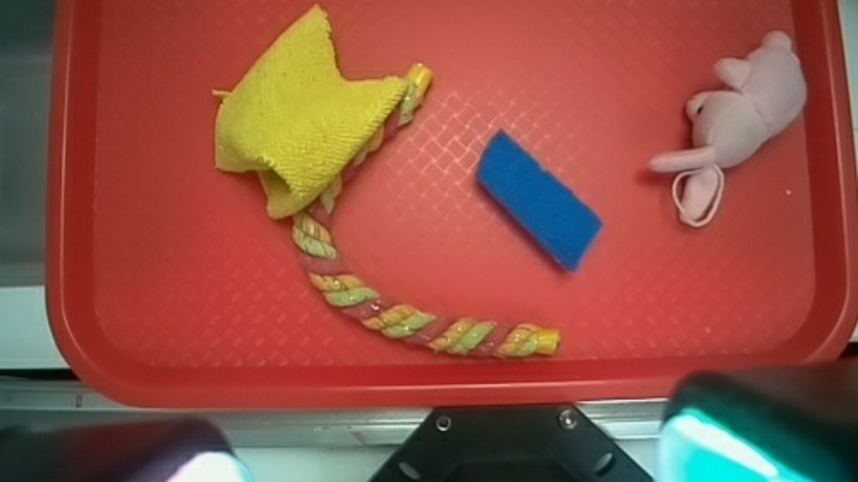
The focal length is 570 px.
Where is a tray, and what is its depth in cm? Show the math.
Location: (457, 373)
Edges: (52, 123), (848, 123)
Span in pixels = 848 - 52 = 796 px
True span ≈ 39.9 cm
Depth = focal length × true span / span in pixels = 570 × 39.9 / 796 = 28.6 cm
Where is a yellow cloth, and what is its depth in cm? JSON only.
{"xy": [304, 110], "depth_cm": 25.1}
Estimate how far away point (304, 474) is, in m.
0.278
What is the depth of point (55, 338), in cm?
26.2
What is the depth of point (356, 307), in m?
0.277
